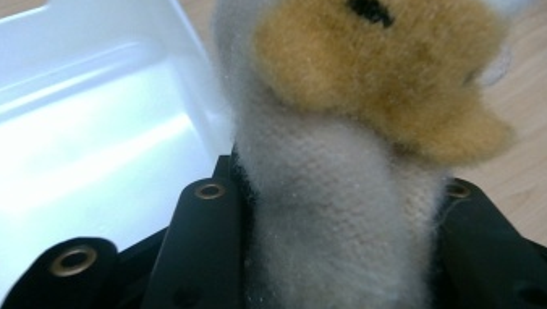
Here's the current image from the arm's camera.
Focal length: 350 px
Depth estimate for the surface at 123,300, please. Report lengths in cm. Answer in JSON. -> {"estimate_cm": 6.6}
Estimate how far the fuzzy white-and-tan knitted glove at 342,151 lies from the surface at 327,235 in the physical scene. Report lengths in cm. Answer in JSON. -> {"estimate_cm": 1.5}
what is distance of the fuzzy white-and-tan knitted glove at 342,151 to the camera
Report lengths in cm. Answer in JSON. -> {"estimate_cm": 6.4}
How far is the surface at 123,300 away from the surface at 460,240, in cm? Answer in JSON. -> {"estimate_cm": 6.2}
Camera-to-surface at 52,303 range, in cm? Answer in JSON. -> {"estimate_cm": 5.5}
